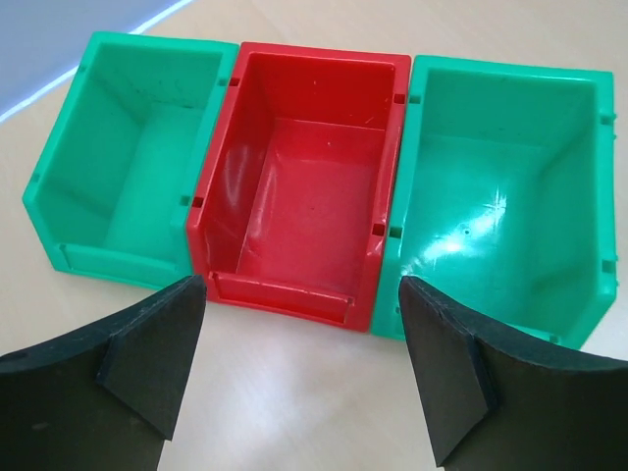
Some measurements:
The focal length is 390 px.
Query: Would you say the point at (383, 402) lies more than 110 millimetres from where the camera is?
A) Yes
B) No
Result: A
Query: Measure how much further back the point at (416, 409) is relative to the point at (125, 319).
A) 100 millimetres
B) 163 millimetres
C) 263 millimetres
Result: B
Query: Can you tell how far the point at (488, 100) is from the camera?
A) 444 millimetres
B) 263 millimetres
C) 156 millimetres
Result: B
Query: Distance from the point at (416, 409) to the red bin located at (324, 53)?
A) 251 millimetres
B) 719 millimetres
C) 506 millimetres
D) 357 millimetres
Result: A
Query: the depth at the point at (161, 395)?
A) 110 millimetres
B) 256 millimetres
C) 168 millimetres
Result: A
